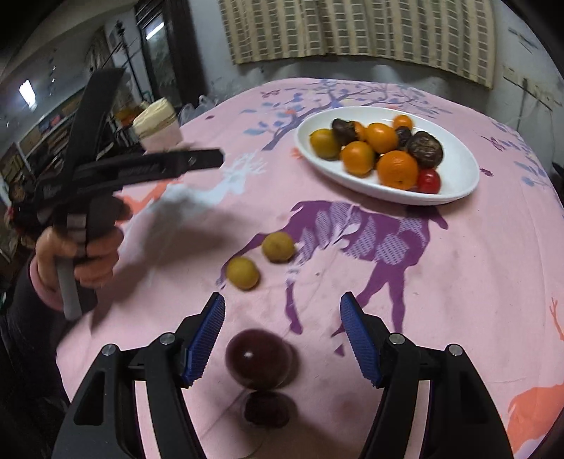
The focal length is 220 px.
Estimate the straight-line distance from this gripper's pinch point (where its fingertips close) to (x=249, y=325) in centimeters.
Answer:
4.2

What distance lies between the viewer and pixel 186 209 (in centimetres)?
25.2

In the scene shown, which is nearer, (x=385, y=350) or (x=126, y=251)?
(x=385, y=350)

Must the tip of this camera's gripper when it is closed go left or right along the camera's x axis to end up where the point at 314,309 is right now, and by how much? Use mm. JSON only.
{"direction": "right", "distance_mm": 22}

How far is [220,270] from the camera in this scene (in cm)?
18.7

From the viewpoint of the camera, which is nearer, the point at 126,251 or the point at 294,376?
the point at 294,376

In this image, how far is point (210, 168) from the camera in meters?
0.169

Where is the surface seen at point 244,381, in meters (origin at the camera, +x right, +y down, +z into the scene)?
(-0.022, 0.079, 0.102)

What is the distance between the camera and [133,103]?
1600 millimetres

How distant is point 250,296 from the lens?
0.166m

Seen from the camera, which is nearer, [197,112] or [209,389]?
[209,389]

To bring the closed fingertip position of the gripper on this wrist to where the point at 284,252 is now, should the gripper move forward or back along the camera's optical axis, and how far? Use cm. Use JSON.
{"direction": "forward", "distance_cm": 4.4}

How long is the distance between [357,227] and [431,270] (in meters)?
0.077

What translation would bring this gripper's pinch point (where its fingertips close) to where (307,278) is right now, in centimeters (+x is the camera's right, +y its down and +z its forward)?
(1.8, -0.7, 4.0)

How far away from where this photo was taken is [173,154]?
0.118 metres

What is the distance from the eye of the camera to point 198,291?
0.574 feet

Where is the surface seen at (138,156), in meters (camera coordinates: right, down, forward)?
(-0.094, -0.054, 0.110)

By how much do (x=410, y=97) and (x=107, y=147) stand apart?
12.750 ft

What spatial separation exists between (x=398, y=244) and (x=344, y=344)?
0.313 ft

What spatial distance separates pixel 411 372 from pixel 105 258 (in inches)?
8.83

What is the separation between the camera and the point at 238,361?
10.4 cm

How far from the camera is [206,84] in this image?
129.3 centimetres

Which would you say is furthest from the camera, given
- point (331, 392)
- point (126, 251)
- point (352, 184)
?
point (126, 251)

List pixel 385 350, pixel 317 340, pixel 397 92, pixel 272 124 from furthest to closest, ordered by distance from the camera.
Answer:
pixel 397 92 → pixel 272 124 → pixel 317 340 → pixel 385 350

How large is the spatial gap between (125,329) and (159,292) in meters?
0.055

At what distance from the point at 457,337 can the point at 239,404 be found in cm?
16.1

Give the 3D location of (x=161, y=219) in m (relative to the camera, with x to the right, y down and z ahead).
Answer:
(-0.158, -0.027, 0.249)
